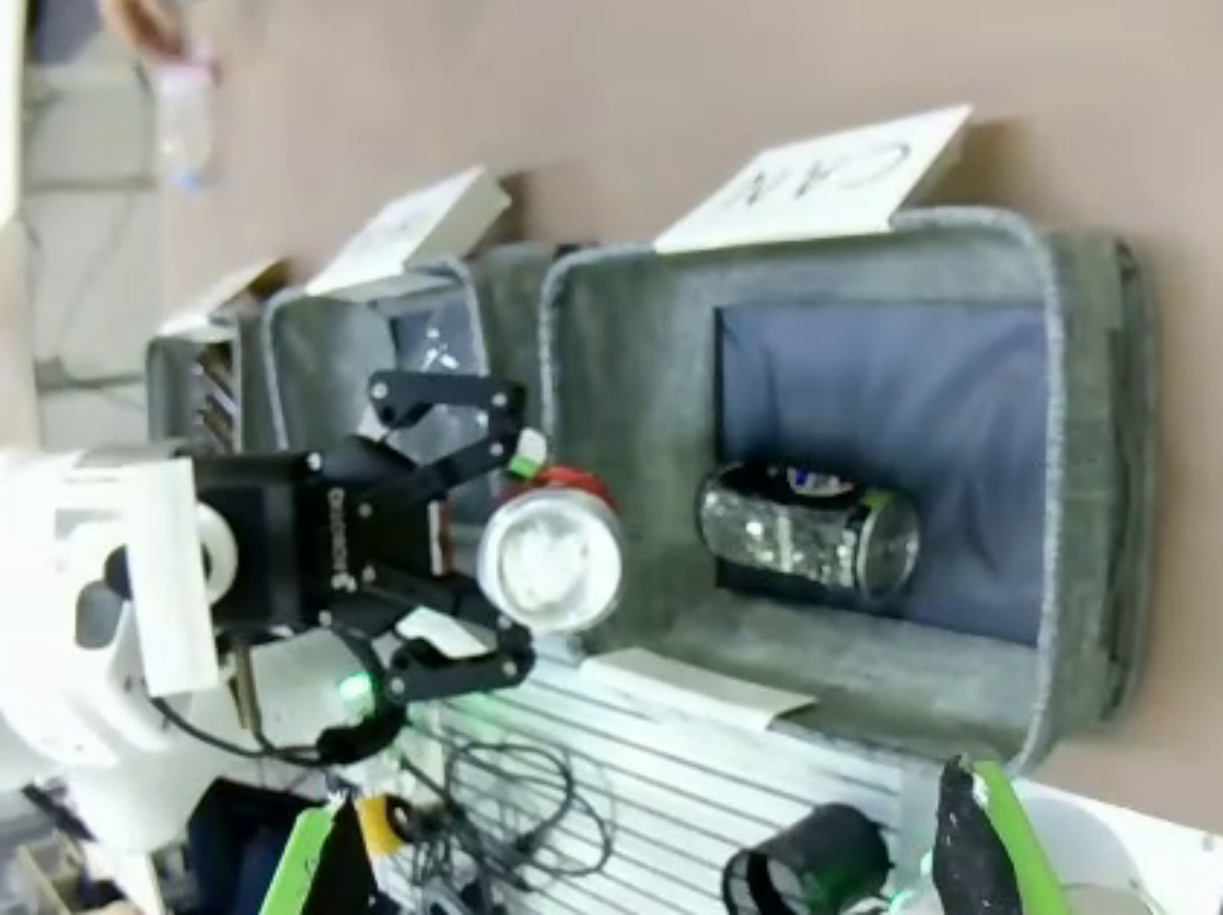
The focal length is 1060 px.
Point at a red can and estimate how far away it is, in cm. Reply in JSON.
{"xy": [547, 559], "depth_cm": 39.5}
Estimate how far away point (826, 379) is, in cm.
53.4
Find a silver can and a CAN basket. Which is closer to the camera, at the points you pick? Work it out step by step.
Silver can: pixel (809, 527), depth: about 51.2 cm
CAN basket: pixel (1093, 486), depth: about 36.7 cm
Depths: 36.7 < 51.2
Answer: CAN basket
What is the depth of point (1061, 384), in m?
0.342
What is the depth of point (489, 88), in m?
0.688
